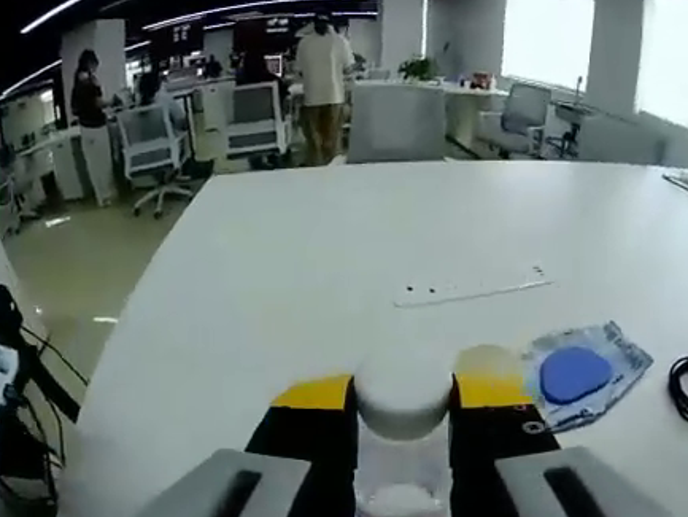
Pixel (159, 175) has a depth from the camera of 277.4 cm.
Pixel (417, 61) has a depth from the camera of 312.0 cm.
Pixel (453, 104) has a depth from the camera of 341.6 cm.
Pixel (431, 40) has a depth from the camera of 574.5 cm.
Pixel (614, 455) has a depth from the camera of 22.6 cm.
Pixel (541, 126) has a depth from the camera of 238.0 cm.
